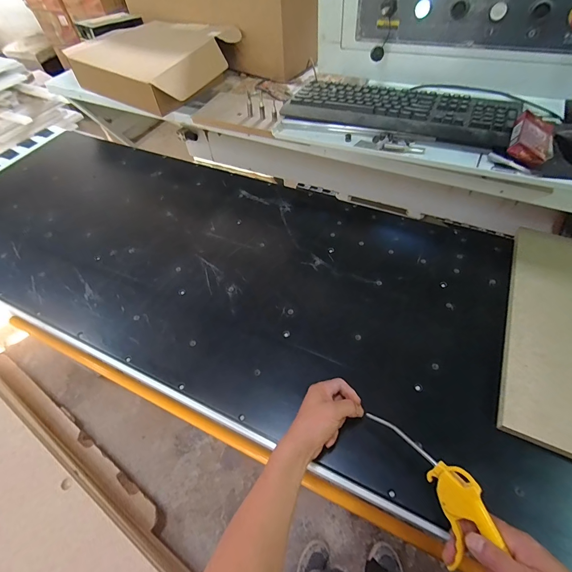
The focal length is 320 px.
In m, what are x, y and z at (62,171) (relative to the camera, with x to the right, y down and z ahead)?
(-0.691, -0.353, 1.003)

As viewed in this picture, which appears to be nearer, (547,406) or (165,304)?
(547,406)

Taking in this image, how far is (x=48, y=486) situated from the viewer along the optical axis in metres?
1.021

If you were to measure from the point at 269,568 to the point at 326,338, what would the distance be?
35.7cm

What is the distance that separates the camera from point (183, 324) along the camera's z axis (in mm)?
649

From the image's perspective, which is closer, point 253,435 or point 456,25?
point 253,435

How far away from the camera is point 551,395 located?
52.2 centimetres

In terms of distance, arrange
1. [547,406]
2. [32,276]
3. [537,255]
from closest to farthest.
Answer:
1. [547,406]
2. [537,255]
3. [32,276]

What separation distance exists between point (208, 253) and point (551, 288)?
71.4 centimetres

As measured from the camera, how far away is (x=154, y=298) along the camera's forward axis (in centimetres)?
69.4

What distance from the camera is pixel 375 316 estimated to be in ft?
2.115

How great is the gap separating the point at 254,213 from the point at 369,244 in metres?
0.306

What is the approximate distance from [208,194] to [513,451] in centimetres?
86.0

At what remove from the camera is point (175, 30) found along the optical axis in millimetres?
984

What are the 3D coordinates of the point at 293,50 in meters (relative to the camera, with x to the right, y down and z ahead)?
(0.021, -0.664, 0.917)

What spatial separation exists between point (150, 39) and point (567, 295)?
1.272 metres

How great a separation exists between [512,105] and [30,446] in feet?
5.417

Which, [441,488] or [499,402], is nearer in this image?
[441,488]

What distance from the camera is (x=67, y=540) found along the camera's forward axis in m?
0.945

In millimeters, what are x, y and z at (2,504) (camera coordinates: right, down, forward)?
(-877, 676, 1006)

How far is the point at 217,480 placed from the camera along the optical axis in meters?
1.336

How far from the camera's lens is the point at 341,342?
61.6 cm

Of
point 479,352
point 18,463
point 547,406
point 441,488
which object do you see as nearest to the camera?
point 441,488
